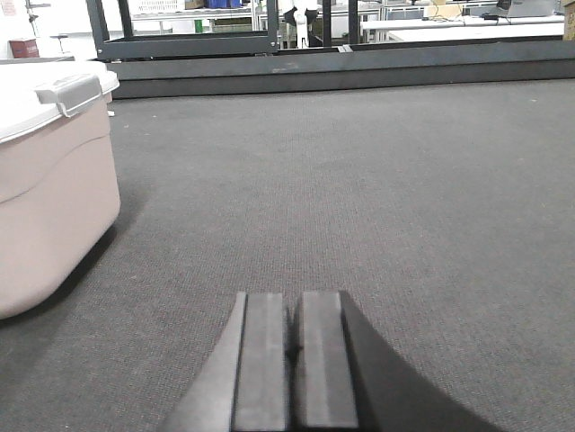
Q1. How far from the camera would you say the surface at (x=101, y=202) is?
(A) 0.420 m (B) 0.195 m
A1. (A)

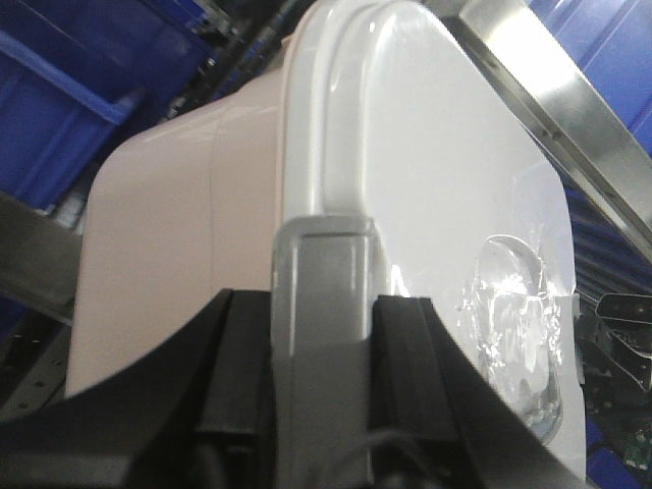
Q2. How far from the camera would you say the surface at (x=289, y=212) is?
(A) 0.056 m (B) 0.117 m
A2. (B)

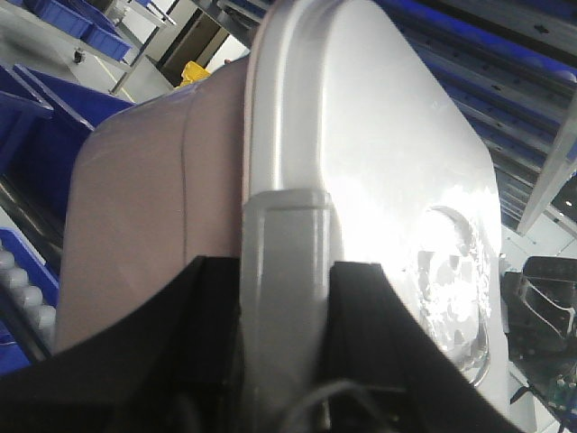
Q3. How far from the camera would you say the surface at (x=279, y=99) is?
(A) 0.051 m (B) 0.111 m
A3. (B)

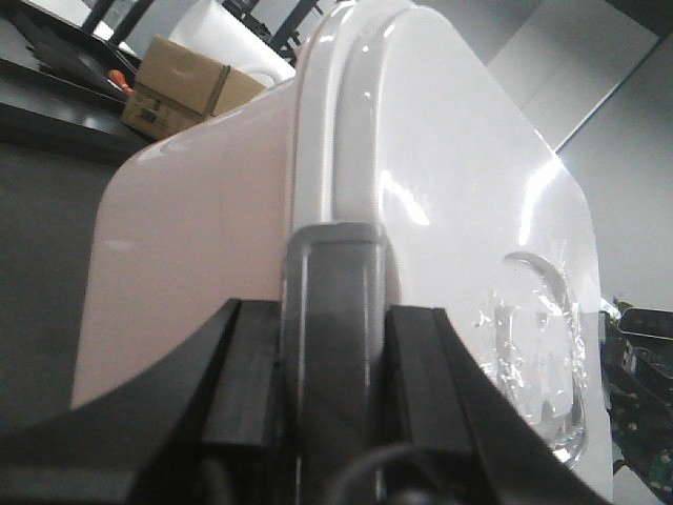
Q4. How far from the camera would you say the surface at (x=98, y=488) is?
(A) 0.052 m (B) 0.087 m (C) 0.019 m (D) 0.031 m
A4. (A)

